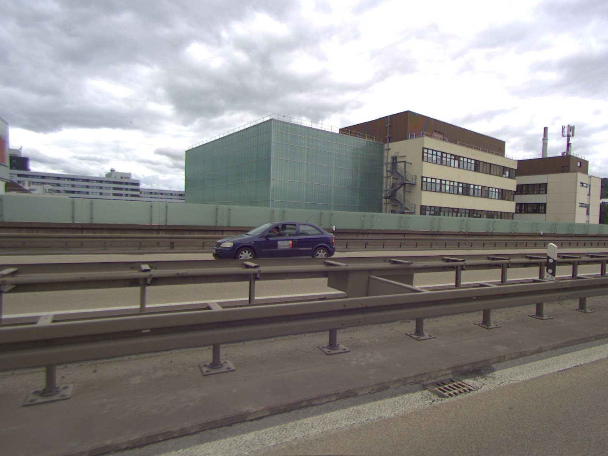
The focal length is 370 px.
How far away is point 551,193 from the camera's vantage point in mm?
75732

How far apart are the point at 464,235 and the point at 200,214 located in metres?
17.5

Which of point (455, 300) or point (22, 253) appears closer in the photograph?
point (455, 300)

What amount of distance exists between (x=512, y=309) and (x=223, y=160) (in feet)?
195

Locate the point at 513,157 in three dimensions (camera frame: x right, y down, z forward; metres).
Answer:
(42.34, -13.58, 73.07)

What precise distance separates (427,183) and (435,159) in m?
10.0

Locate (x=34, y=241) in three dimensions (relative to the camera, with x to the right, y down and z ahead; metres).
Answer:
(-10.98, 0.55, 16.04)

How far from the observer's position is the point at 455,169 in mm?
61342

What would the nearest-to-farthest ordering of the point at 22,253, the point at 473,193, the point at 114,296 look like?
1. the point at 114,296
2. the point at 22,253
3. the point at 473,193

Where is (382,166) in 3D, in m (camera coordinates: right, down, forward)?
(13.17, -9.99, 62.29)

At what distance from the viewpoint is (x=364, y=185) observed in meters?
60.4

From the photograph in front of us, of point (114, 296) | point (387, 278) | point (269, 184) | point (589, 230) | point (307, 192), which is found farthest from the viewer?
point (307, 192)

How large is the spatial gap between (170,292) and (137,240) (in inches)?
481

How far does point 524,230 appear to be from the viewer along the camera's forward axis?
100 feet

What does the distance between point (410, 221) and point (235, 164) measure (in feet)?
128

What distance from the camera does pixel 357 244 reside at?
43.8ft

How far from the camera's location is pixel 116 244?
17217 mm

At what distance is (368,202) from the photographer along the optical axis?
60947mm

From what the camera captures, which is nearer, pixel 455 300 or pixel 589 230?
pixel 455 300

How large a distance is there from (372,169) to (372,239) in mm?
39592

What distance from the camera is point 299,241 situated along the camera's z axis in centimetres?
1231

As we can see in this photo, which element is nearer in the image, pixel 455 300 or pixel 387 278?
pixel 455 300

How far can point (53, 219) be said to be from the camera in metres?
16.2
